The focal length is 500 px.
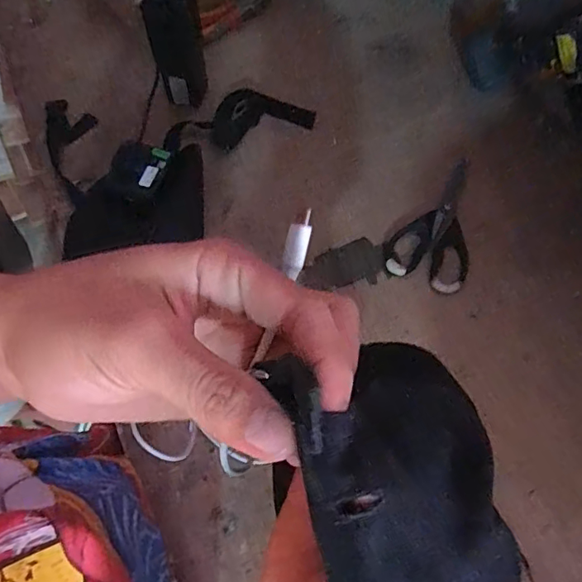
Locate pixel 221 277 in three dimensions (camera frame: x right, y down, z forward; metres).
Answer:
(-0.025, -0.005, 0.182)

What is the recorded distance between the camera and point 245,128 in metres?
0.72

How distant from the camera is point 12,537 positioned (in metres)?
0.26

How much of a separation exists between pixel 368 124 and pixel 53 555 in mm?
659

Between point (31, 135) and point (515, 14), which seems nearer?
point (515, 14)

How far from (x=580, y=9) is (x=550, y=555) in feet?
2.11

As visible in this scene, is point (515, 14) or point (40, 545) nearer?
point (40, 545)

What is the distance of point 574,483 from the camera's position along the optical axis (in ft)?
1.71

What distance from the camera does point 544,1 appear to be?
27.02 inches

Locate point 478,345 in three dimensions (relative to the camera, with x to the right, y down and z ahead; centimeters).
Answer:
(22.0, 6.4, 58.5)

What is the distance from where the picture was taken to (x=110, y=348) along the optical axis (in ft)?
0.51

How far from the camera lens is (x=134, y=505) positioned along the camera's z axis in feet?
1.42

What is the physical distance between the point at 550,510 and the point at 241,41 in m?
0.79

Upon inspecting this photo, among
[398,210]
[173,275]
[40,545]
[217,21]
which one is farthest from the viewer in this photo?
[217,21]

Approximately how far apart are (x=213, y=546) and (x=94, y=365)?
40.2 centimetres

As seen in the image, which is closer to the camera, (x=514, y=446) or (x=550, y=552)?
(x=550, y=552)

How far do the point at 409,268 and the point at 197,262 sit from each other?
48.0 cm

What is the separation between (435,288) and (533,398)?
6.50 inches

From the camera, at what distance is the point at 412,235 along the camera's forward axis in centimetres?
64.3

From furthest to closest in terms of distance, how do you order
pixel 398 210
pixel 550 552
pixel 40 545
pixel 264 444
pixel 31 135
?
pixel 31 135
pixel 398 210
pixel 550 552
pixel 40 545
pixel 264 444

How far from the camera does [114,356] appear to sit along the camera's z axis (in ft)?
0.51

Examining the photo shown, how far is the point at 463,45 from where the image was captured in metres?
0.77

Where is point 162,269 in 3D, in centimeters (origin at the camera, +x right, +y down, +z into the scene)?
(-4.6, -0.8, 17.9)
